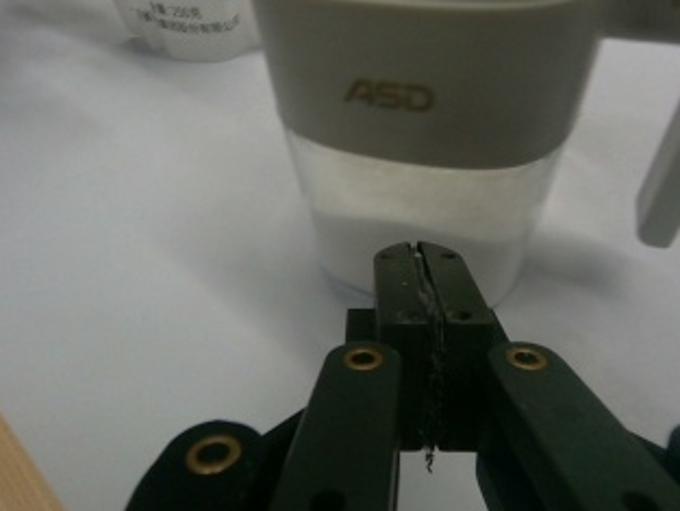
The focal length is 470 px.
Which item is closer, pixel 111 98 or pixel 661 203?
pixel 661 203

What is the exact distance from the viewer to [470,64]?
80 mm

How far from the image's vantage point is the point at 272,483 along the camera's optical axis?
0.199 ft

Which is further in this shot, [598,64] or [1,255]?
[598,64]

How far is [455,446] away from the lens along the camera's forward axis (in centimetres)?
7.9

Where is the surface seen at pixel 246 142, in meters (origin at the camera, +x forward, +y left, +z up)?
(0.220, 0.043, 0.052)

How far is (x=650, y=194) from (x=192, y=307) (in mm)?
150

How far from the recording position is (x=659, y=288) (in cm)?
15.1

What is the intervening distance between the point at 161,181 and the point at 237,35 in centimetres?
9.8

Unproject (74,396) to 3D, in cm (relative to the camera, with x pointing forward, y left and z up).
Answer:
(15.7, 8.5, -4.6)

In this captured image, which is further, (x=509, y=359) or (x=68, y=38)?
(x=68, y=38)

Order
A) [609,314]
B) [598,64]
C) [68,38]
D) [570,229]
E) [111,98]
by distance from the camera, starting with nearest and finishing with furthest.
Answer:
[609,314] → [570,229] → [598,64] → [111,98] → [68,38]

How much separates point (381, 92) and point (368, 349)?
48 mm

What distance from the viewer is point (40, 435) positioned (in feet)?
0.495

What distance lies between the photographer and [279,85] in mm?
105

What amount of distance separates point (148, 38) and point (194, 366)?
20.2cm

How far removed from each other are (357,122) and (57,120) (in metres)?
0.212

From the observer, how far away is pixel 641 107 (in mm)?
201

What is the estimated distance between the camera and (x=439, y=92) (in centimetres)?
8.5

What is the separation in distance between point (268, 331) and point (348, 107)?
0.091m

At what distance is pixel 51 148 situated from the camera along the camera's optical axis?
0.763 feet

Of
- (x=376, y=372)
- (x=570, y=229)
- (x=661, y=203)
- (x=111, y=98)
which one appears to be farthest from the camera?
(x=111, y=98)

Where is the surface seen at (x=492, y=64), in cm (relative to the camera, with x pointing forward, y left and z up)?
(7.9, -2.6, 3.3)
